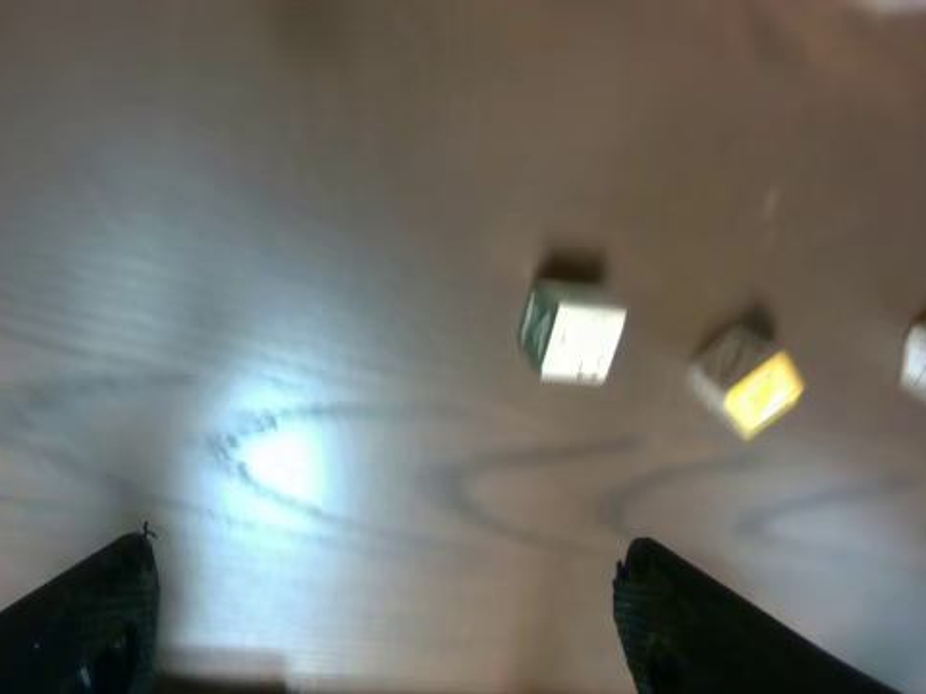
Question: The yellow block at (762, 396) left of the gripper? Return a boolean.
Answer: False

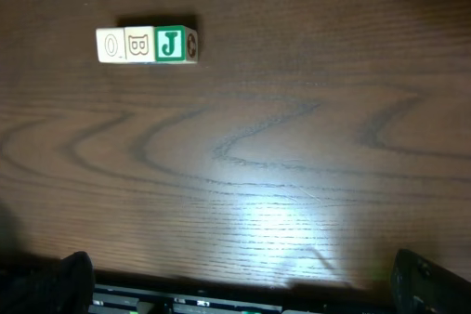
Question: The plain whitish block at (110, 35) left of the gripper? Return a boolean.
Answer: True

